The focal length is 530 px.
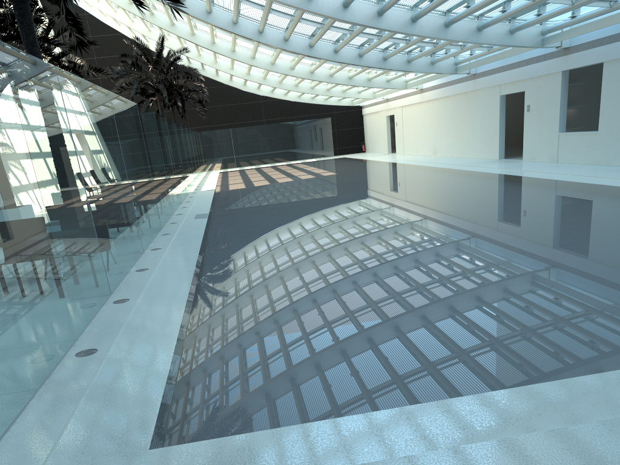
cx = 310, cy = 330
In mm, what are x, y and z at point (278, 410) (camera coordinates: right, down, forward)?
(-211, 527, 3503)

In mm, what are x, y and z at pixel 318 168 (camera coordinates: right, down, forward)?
(469, -8684, 28172)

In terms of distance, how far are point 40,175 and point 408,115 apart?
91.0 ft

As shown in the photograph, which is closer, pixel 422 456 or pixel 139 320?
pixel 422 456

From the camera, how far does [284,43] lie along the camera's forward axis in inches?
767

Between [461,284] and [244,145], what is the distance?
112ft

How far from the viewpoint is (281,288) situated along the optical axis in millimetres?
6337

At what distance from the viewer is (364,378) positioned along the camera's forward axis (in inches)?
150

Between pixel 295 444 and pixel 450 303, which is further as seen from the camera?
pixel 450 303

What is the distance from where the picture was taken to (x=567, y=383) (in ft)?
11.2

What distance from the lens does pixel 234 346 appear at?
4684 millimetres

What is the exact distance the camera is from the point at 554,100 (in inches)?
638

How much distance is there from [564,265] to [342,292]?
8.33 ft

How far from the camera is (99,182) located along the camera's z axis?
7012mm

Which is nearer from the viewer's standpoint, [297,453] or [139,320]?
[297,453]

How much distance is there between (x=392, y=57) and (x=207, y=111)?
1771 cm

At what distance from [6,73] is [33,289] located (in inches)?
72.8

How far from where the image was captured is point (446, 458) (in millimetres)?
2730

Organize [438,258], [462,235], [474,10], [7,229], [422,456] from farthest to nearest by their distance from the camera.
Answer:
[474,10] > [462,235] > [438,258] > [7,229] > [422,456]

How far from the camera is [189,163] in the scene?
2353 centimetres

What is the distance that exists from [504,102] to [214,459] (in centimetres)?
2034

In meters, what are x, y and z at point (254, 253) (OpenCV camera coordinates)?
(-0.89, -1.24, 8.50)

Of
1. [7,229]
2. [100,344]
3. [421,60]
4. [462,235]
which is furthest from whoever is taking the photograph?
[421,60]
